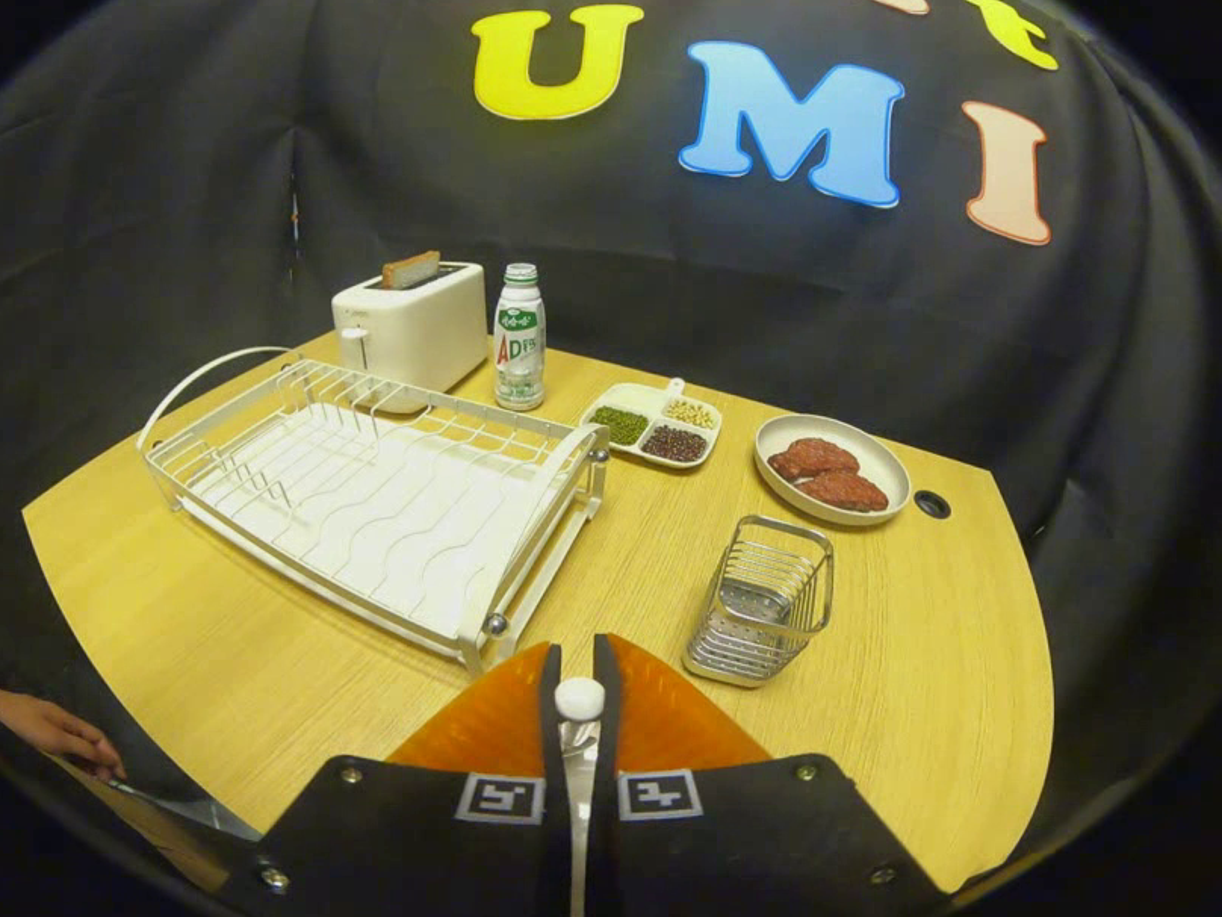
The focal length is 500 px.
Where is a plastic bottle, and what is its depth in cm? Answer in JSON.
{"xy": [521, 303], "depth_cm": 52.2}
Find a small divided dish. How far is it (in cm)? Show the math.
Position in the image: (675, 416)
Opposite edges: (595, 400), (717, 436)
Span in the image = √((717 − 595)² + (436 − 400)²) = 127 px
Real span ≈ 15.9 cm
Distance = focal length × real span / span in the image = 500 × 15.9 / 127 = 62.6 cm
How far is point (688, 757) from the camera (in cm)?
7.8
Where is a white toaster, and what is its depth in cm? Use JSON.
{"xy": [413, 333], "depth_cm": 50.6}
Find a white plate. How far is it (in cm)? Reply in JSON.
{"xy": [790, 427], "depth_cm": 59.7}
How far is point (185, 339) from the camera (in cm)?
71.9
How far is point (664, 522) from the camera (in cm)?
45.3
